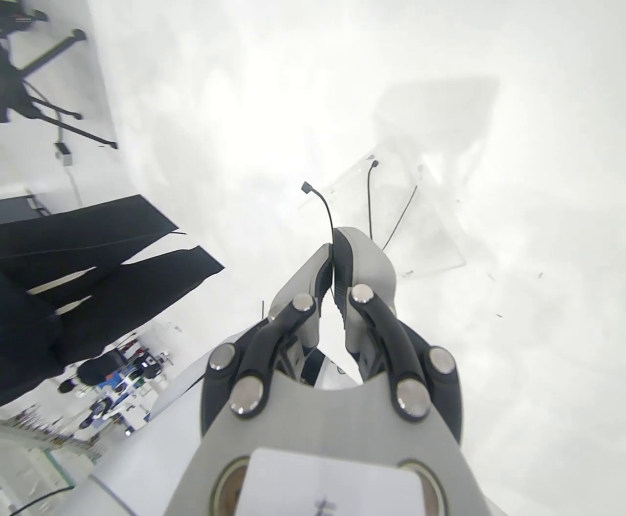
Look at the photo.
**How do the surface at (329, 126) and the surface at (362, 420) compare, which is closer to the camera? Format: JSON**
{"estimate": "surface at (362, 420)"}

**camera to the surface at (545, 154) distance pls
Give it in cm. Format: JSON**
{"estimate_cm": 12.5}

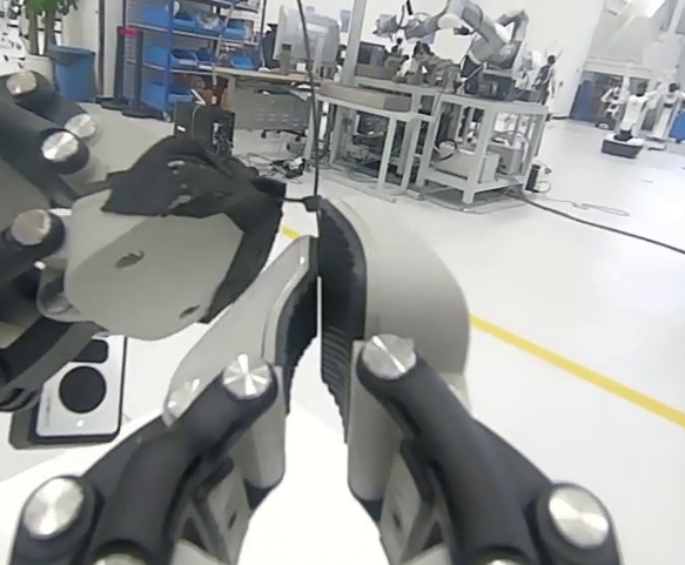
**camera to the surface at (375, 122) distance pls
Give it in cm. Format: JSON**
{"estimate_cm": 426.1}

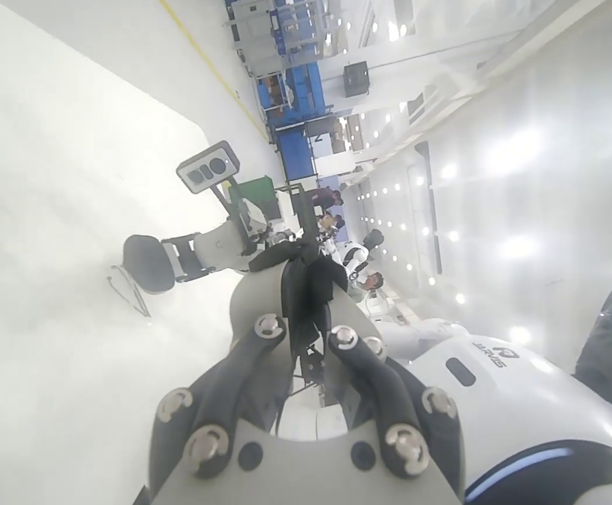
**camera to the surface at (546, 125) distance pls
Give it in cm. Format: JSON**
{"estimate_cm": 371.1}

